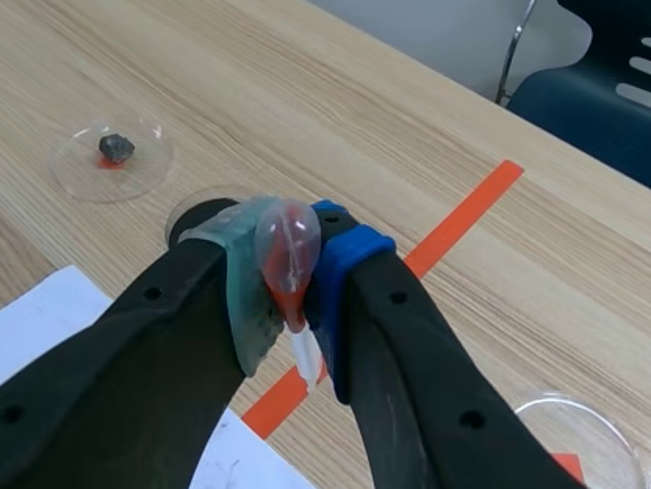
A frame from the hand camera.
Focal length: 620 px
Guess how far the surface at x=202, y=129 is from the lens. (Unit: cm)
The surface at x=202, y=129 sits about 52.6 centimeters away.
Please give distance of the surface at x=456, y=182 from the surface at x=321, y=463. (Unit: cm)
I get 26.0 centimeters.
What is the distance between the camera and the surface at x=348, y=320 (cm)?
Roughly 10.2 centimeters from the viewpoint.
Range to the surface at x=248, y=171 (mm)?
The surface at x=248, y=171 sits about 500 millimeters away.
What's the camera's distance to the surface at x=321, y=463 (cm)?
About 36.1 centimeters from the camera.
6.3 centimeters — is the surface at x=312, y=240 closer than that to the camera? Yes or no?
No
